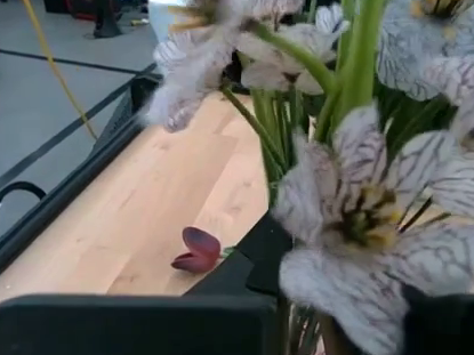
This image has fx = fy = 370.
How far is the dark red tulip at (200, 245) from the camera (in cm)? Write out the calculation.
Real size ≈ 4.2 cm
Edge pixels: (192, 272), (205, 231)
Apparent size = √((205 − 192)² + (272 − 231)²) = 43 px
Distance from the camera = focal length × real size / apparent size = 370 × 4.2 / 43 = 36.1 cm
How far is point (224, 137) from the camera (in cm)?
60.0
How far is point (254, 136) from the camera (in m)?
0.60
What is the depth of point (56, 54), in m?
3.39
